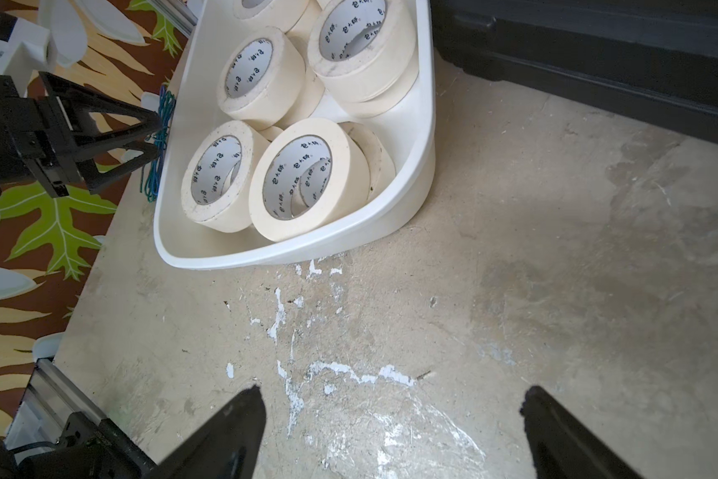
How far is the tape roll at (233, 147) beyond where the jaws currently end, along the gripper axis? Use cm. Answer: Estimated 26.2 cm.
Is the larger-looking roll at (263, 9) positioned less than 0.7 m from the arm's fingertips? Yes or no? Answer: yes
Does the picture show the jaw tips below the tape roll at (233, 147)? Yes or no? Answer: Yes.
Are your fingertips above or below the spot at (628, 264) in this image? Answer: The fingertips appear below the spot at (628, 264) in the image.
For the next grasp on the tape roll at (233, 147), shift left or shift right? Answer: My answer: left.
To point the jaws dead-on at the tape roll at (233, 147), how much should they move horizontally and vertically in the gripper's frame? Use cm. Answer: Go 17.6 cm to the left and 3.7 cm up.
